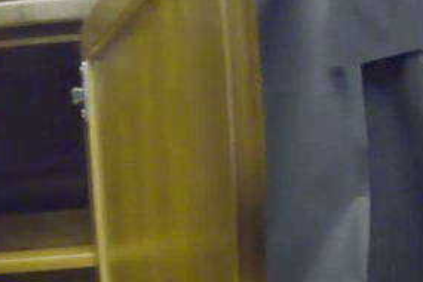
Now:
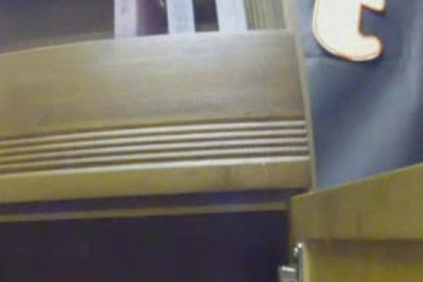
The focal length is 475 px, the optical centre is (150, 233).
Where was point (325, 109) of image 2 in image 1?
out of view
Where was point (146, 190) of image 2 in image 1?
out of view
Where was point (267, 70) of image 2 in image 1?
out of view
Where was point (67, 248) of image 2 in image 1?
out of view
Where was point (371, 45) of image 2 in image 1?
out of view
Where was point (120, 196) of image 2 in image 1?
out of view
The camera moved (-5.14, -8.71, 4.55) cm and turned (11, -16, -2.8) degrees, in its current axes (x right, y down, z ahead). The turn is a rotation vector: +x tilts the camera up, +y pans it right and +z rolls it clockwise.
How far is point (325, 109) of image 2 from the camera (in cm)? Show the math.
In image 1: out of view, so can't triangulate
Depth by eye ≈ 90.6 cm
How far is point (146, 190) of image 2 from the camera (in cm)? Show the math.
In image 1: out of view, so can't triangulate
Depth by eye ≈ 35.0 cm
